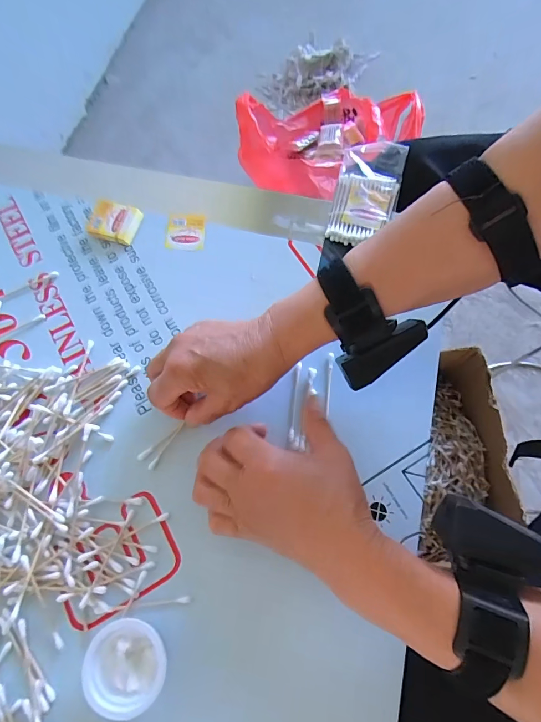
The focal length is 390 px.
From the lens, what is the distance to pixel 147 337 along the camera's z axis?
1.211 feet

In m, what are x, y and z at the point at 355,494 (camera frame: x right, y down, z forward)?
(0.054, 0.086, 0.248)

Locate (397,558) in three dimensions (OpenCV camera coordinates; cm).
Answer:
(7.8, 12.1, 23.7)

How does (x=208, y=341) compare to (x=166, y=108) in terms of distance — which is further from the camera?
(x=166, y=108)

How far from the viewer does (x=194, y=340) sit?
0.948 feet

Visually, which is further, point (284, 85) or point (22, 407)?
point (284, 85)

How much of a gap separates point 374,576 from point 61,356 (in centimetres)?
32.1

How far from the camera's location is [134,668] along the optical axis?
0.265m

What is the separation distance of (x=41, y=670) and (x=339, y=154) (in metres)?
0.972

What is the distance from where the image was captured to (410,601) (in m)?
0.225

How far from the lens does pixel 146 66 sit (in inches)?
47.79

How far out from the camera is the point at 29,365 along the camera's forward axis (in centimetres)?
35.9

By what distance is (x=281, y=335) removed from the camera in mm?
276

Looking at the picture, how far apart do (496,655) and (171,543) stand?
22.4 cm

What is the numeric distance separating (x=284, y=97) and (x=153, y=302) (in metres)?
1.012

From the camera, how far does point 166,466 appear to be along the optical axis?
1.070ft

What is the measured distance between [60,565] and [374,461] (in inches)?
10.26

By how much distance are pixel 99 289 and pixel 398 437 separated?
0.317m

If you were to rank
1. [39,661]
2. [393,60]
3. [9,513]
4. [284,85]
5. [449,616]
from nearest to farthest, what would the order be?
[449,616]
[39,661]
[9,513]
[284,85]
[393,60]

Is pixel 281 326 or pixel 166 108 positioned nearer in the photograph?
pixel 281 326

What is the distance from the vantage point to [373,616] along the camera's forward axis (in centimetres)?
23.4

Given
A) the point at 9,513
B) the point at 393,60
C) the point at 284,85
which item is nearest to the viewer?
the point at 9,513

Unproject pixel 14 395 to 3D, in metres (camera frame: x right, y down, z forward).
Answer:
(-0.228, 0.031, 0.344)
